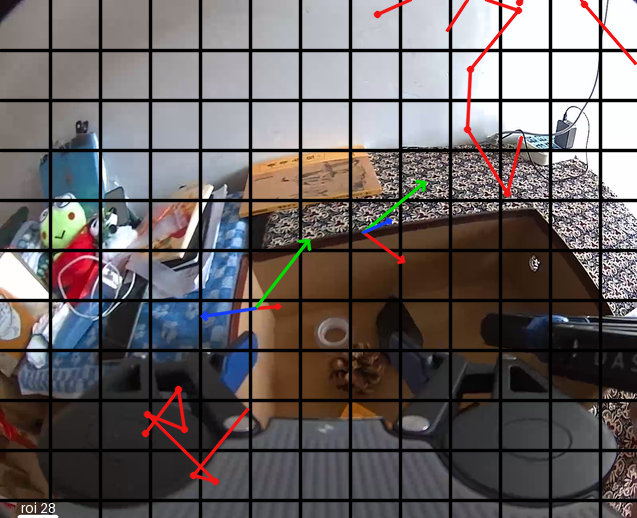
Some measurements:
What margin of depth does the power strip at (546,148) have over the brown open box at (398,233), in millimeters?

220

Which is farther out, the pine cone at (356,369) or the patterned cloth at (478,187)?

patterned cloth

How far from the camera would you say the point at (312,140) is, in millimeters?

584

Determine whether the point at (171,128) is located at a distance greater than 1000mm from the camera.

No.

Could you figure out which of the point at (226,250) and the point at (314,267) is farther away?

point at (226,250)

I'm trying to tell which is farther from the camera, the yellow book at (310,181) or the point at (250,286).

yellow book at (310,181)

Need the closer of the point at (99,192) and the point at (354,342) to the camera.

point at (354,342)

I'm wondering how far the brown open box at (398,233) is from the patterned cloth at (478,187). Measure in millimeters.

307

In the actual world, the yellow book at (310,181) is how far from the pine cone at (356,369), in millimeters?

370

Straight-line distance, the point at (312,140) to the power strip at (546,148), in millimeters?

529

